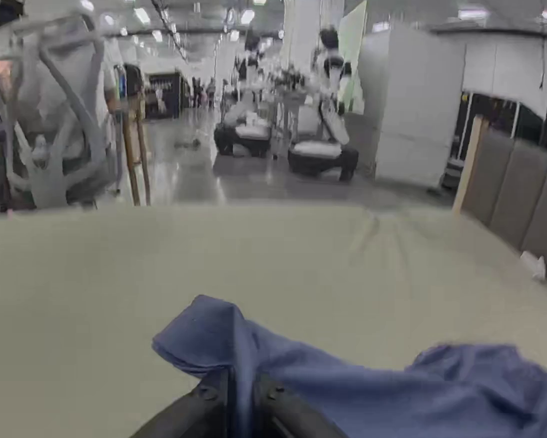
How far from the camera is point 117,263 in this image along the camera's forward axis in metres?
0.48

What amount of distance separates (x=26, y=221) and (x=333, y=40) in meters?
2.87

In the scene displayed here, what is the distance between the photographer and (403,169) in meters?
3.03

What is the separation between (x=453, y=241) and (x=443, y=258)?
0.502 ft

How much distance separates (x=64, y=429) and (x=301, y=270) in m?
0.46

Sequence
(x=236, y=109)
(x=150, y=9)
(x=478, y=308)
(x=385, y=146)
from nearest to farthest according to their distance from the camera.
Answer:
(x=478, y=308) < (x=385, y=146) < (x=236, y=109) < (x=150, y=9)

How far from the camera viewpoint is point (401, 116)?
2.77 meters

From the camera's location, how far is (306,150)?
2.79 m

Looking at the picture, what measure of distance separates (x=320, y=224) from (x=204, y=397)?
0.67 m

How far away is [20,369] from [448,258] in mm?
905

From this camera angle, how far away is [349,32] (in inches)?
126.47

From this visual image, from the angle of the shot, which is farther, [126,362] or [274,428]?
[126,362]

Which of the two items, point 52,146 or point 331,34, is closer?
point 52,146

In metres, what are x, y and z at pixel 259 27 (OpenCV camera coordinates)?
(-0.185, -4.331, 5.557)

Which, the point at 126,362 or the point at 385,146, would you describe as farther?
the point at 385,146

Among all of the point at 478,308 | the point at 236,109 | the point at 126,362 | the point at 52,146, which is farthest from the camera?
the point at 236,109

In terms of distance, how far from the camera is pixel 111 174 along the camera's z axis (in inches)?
44.35

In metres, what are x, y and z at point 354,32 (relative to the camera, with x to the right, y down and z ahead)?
(1.082, -2.390, 3.110)

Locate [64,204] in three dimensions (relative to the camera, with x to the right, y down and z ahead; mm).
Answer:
(-820, -81, 925)

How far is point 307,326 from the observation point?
40.1 centimetres

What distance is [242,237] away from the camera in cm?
62.4

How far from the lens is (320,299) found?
1.513ft

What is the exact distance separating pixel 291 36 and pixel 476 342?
5.73 m
